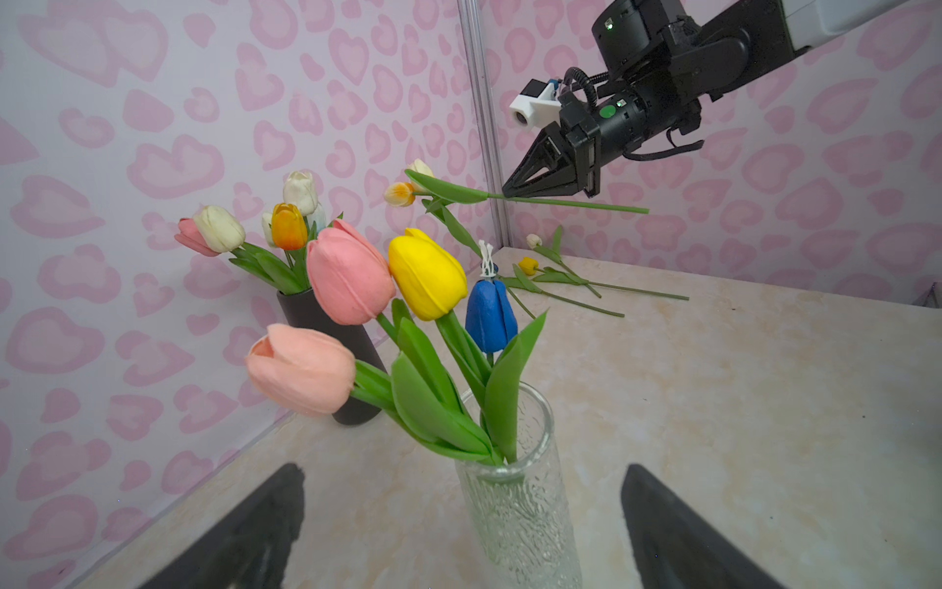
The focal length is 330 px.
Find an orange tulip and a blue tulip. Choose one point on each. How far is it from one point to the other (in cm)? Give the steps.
Orange tulip: at (289, 231), depth ≈ 32.1 cm
Blue tulip: at (485, 297), depth ≈ 19.6 cm
Offset across the image ≈ 19.0 cm
Depth offset = 32.1 − 19.6 = 12.5 cm
Distance = √(offset across the image² + depth offset²) = √(19.0² + 12.5²) = 22.7 cm
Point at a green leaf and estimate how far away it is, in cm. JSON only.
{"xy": [502, 393], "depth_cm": 17.6}
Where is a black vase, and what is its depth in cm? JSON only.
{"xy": [302, 299], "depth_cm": 39.9}
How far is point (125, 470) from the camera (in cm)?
43.2
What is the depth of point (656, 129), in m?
0.338
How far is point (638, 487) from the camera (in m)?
0.086
